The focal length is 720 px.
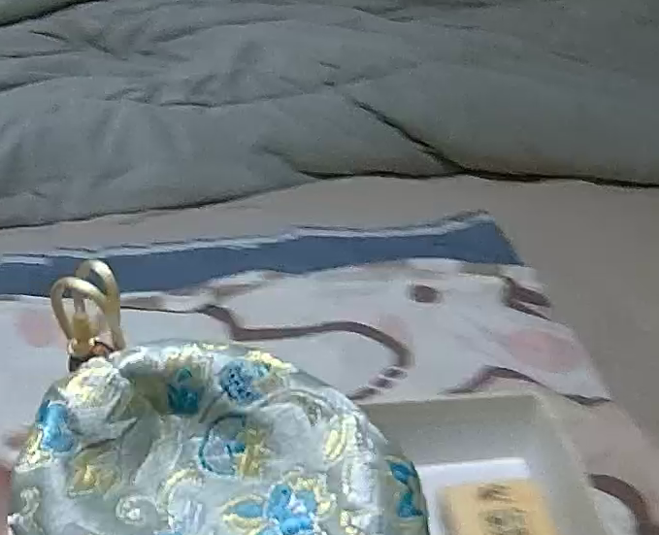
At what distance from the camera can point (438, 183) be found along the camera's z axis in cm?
77.3

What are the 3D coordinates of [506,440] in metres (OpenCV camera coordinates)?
(0.107, 0.099, 0.412)

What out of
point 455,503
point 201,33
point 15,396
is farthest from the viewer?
point 201,33

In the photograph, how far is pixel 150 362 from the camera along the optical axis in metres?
0.122

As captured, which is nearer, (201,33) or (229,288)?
(229,288)

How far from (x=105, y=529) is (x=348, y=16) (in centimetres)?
81.5

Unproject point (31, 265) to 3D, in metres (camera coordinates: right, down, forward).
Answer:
(-0.259, -0.007, 0.598)

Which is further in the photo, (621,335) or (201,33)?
(201,33)

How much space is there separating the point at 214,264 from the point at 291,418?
493 millimetres

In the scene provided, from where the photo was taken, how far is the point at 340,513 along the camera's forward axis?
0.378 ft

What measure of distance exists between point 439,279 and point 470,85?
31.2 cm

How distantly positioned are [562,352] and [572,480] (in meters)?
0.161

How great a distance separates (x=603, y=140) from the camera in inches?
31.29

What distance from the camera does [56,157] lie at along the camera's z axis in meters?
0.694

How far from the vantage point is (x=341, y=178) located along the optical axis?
77.7cm

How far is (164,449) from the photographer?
0.118 metres

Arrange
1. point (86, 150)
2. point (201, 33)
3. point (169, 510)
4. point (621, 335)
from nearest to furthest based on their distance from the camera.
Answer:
point (169, 510) < point (621, 335) < point (86, 150) < point (201, 33)

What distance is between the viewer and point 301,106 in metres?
0.747

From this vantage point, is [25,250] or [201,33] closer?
[25,250]

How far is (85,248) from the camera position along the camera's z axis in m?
0.645

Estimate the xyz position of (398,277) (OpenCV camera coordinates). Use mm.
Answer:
(54, 7, 564)

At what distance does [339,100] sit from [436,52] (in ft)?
0.478

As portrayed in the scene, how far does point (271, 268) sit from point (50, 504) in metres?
0.484
